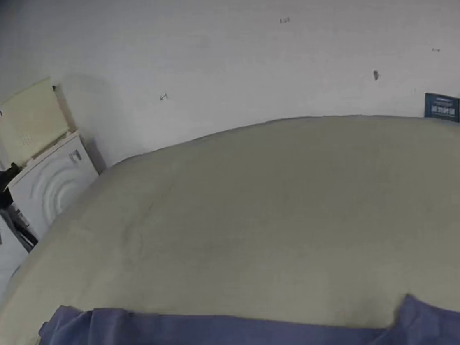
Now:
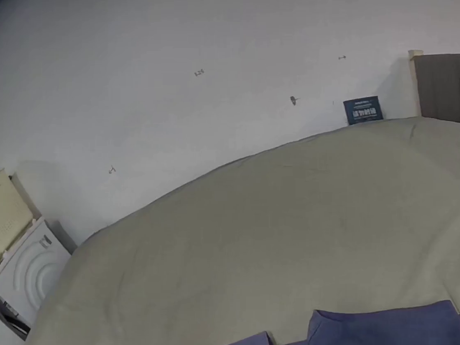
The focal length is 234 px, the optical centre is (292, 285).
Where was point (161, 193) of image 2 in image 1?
[210, 132]
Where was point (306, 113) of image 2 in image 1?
[385, 92]
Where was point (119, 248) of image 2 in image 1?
[154, 175]
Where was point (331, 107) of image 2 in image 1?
[412, 95]
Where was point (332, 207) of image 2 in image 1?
[417, 189]
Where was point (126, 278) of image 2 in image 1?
[157, 205]
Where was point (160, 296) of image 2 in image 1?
[196, 231]
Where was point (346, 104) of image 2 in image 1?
[427, 96]
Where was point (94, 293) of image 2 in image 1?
[115, 215]
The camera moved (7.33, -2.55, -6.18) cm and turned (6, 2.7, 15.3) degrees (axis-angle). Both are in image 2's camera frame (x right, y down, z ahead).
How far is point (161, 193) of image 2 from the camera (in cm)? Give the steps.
Same point in image 1: (210, 132)
Lens distortion: too large to triangulate
Depth ≈ 103.1 cm
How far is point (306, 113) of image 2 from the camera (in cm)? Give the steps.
Same point in image 1: (385, 92)
Lens distortion: too large to triangulate
Depth ≈ 86.9 cm
